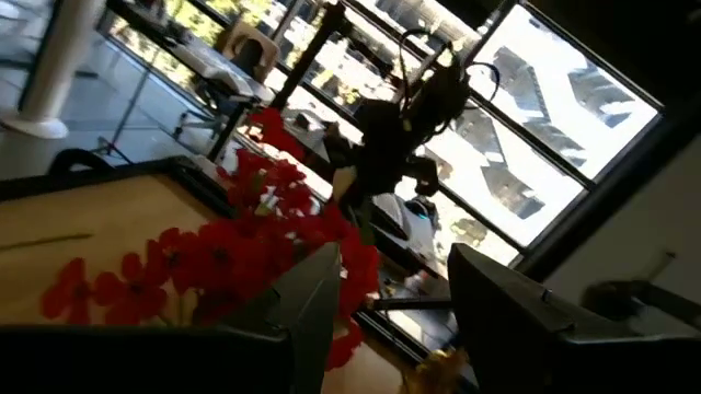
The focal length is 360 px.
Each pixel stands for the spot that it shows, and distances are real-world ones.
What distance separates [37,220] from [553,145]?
11.330 feet

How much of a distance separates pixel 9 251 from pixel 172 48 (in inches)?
72.87

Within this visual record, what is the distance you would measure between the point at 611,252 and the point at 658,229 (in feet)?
1.16

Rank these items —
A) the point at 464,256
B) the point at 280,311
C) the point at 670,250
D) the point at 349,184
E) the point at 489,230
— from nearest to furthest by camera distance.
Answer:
the point at 280,311
the point at 464,256
the point at 349,184
the point at 670,250
the point at 489,230

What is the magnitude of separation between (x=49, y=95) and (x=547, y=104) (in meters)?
3.56

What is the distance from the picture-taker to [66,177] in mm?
563

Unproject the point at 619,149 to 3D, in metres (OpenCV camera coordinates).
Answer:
(2.252, -0.434, 2.975)

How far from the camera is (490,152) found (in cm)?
326.5

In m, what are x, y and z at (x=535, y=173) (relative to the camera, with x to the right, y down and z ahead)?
(1.648, -0.247, 3.209)

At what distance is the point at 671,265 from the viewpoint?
2.64 metres

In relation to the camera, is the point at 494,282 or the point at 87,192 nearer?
the point at 494,282

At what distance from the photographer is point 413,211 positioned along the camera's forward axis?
62.63 inches

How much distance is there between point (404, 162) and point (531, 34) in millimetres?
3168

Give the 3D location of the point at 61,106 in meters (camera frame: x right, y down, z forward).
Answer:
(-1.751, -0.563, 2.102)

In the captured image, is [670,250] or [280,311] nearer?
[280,311]

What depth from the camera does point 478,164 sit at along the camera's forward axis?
3.31 m

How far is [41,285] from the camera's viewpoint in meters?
0.41

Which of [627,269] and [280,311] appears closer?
[280,311]

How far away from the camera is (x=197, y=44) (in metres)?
2.21

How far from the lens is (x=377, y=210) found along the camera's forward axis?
1180mm

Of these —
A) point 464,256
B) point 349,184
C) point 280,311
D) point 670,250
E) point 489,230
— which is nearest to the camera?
point 280,311

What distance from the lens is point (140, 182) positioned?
2.269 feet

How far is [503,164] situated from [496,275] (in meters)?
3.47
